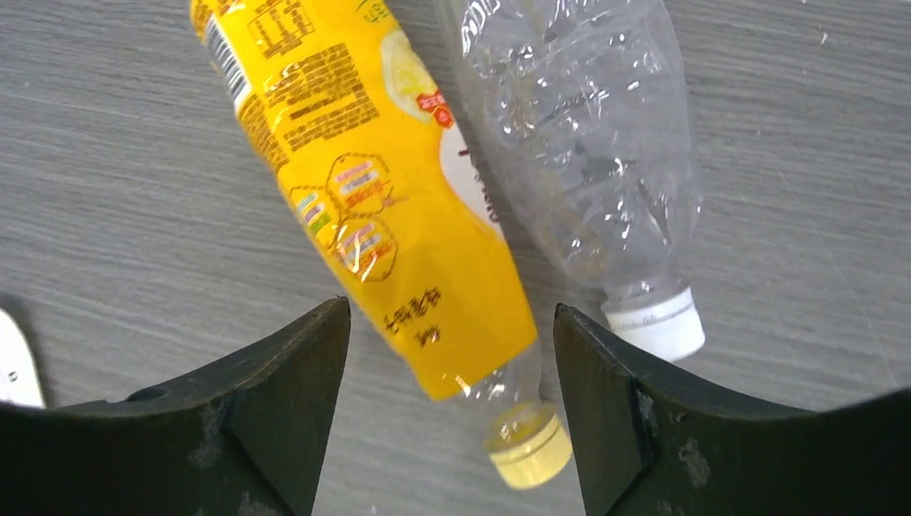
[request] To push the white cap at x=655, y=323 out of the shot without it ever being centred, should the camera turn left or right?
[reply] left
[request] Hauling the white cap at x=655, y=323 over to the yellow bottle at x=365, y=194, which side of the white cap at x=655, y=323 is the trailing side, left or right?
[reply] right
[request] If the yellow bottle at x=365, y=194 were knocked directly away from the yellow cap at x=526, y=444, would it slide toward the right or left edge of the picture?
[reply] left
